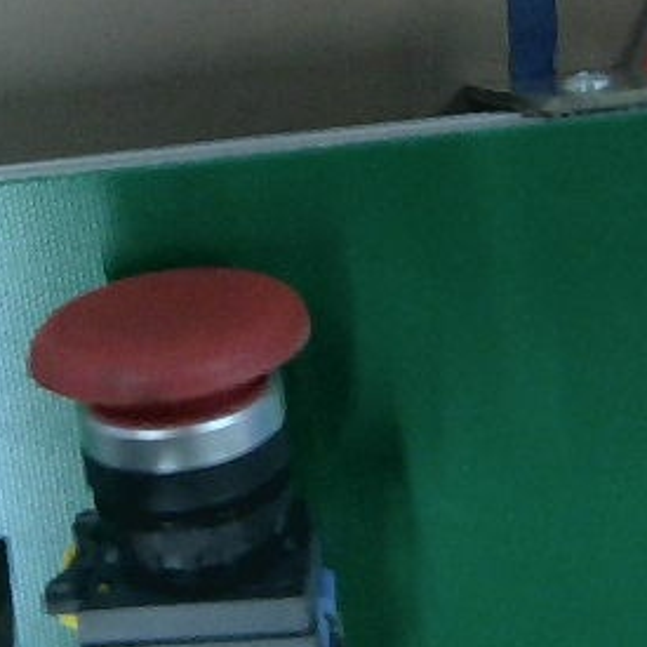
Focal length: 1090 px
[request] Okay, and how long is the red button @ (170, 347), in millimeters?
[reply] Roughly 39 millimeters at its longest.
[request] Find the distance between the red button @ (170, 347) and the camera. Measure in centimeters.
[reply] Maybe 14.8 centimeters.
